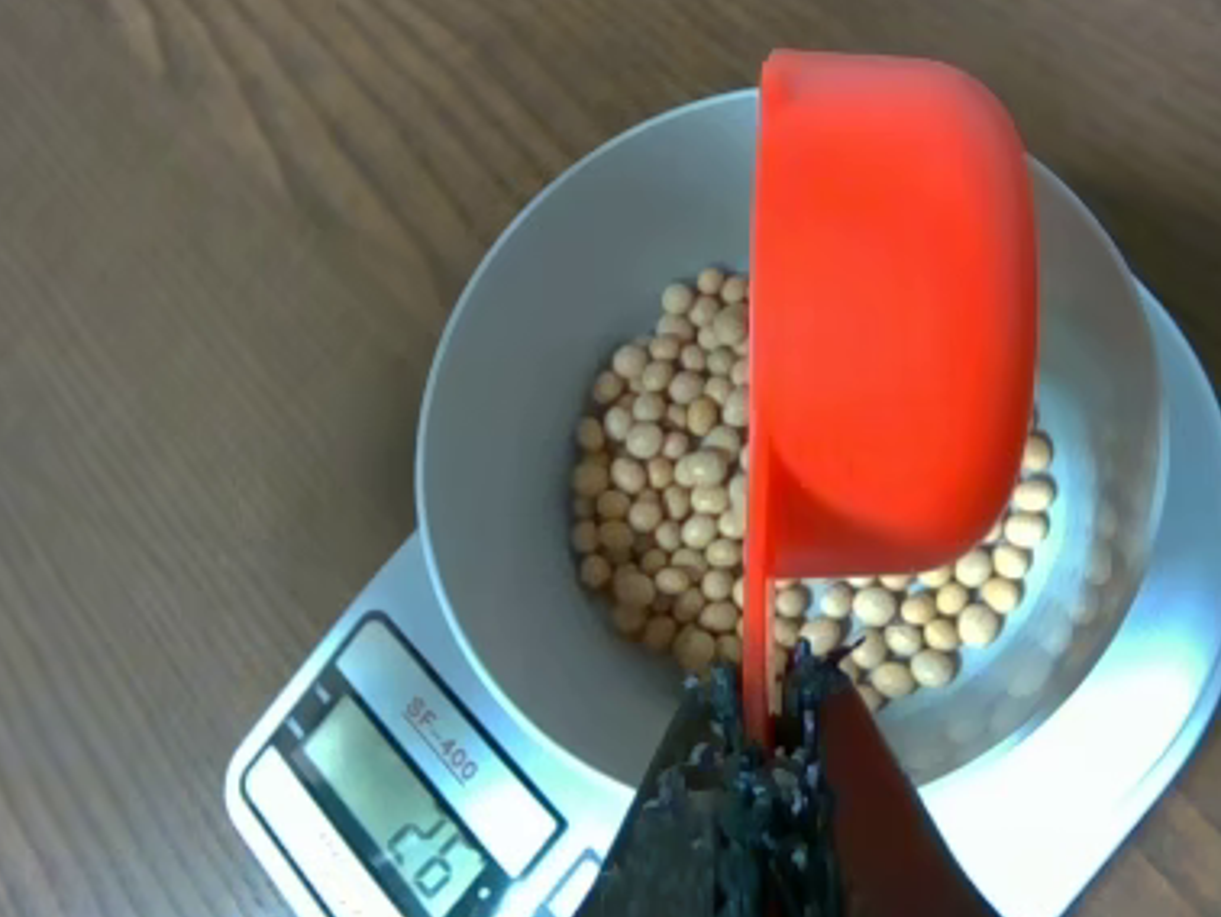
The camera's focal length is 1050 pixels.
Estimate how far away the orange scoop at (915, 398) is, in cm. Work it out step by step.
Real size ≈ 2.7 cm
Opposite edges: (751, 394), (1032, 401)
Size in the image = √((1032 − 751)² + (401 − 394)²) = 281 px
Depth = focal length × real size ÷ size in the image = 1050 × 2.7 ÷ 281 = 10.1 cm
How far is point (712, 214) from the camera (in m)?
0.20
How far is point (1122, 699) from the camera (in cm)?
18.1
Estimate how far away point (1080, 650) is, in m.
0.15
